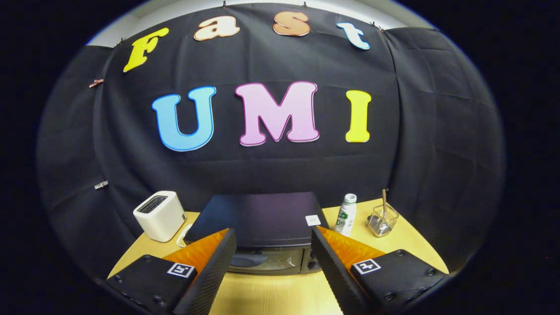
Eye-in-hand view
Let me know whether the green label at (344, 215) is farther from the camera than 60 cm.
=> no
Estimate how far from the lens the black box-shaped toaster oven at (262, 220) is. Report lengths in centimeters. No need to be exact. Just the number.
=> 35
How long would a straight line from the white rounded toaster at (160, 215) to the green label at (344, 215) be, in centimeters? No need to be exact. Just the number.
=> 62
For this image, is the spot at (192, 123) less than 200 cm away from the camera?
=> yes
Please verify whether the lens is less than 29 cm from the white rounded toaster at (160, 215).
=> no
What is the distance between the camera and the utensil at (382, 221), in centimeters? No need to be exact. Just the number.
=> 46
